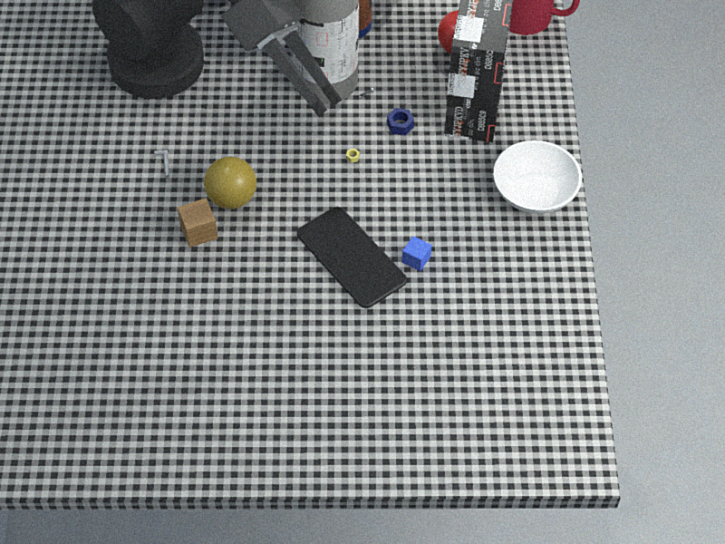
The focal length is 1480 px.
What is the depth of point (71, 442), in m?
1.713
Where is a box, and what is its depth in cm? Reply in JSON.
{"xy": [477, 68], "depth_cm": 185.8}
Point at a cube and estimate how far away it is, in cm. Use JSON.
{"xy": [416, 253], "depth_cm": 183.5}
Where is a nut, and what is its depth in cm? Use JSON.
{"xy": [400, 127], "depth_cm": 196.3}
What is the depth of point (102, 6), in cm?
191.5
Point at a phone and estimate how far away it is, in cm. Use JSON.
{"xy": [352, 257], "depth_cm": 185.4}
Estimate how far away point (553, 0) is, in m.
2.056
